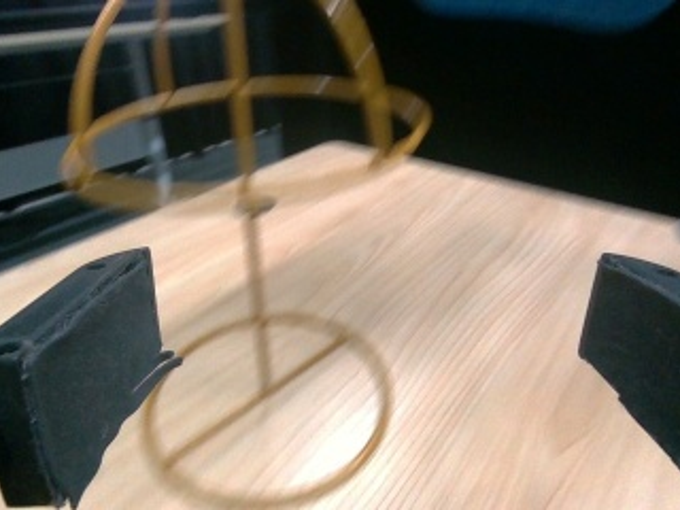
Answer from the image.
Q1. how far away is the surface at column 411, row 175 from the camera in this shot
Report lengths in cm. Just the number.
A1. 63.3

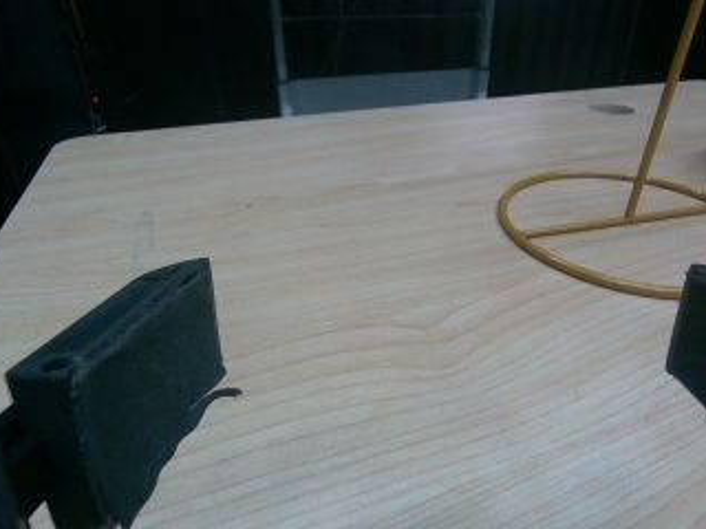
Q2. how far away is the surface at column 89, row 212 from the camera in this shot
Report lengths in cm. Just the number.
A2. 31.9

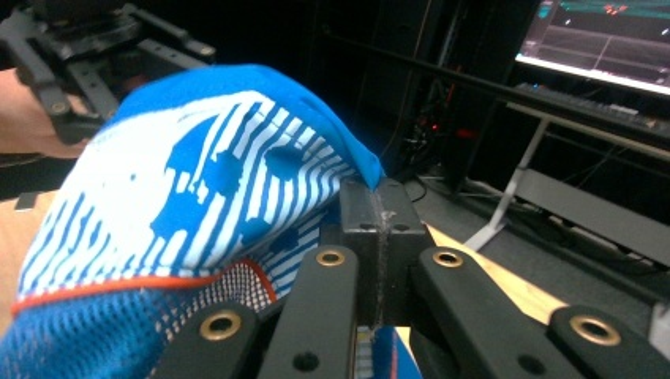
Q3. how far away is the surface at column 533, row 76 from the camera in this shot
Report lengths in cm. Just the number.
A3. 148.1

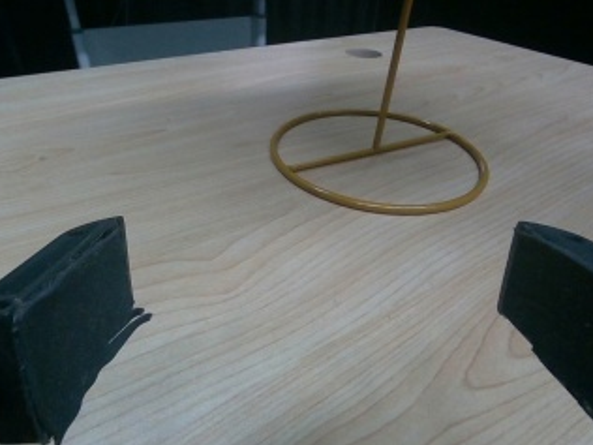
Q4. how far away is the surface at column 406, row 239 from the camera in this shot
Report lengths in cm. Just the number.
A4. 22.8

